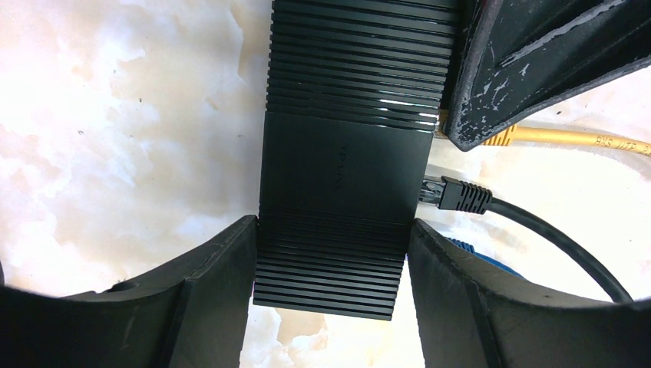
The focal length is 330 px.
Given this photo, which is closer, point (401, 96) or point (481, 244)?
point (401, 96)

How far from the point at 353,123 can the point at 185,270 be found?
0.08m

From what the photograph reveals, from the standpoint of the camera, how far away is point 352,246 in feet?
0.47

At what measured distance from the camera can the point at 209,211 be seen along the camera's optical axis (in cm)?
16.5

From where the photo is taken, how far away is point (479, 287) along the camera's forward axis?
0.247ft

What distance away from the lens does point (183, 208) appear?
16.5cm

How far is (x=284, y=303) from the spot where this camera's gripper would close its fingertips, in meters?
0.04

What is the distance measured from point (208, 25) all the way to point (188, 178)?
69mm

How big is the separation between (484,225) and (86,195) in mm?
202

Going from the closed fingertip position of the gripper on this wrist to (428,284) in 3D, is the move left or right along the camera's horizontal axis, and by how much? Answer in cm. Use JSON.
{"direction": "right", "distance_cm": 3.3}

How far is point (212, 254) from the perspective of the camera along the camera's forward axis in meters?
0.10

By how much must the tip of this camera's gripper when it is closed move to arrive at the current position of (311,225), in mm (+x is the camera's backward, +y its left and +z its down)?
(10, 8, -2)

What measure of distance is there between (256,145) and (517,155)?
0.413ft

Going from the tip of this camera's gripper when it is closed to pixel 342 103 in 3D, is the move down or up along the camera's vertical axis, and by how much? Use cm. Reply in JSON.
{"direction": "up", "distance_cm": 4.9}

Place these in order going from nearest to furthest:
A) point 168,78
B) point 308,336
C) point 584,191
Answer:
1. point 168,78
2. point 584,191
3. point 308,336

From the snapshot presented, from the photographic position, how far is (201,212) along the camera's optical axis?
0.544 ft

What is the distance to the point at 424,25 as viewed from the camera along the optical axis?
0.11m

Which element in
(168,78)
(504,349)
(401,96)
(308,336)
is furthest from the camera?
(308,336)

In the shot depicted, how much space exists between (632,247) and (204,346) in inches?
8.70

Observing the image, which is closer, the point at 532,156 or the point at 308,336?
the point at 532,156

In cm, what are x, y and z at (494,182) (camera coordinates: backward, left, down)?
(-16.6, -8.2, -0.1)

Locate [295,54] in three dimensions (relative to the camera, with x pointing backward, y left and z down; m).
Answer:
(-0.119, 0.013, -0.046)

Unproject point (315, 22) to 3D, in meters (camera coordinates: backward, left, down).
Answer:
(-0.114, 0.005, -0.056)

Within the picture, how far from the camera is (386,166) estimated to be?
0.13 meters

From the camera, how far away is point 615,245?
18.0 centimetres

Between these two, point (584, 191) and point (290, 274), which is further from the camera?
point (584, 191)

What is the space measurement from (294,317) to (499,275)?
133 mm
